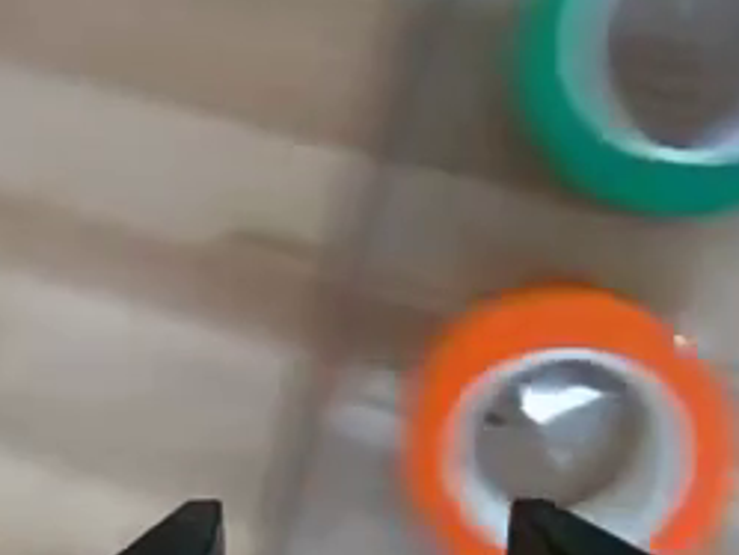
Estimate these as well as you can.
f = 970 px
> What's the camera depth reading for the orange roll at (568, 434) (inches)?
8.4 inches.
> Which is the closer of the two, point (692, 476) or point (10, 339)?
Point (692, 476).
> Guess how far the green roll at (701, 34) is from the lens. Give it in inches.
7.9 inches.
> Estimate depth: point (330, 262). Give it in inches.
8.3 inches.
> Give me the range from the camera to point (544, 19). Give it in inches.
7.0 inches.
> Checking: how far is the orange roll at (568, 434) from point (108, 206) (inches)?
4.4 inches.
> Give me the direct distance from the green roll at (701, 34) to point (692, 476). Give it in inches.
3.4 inches.
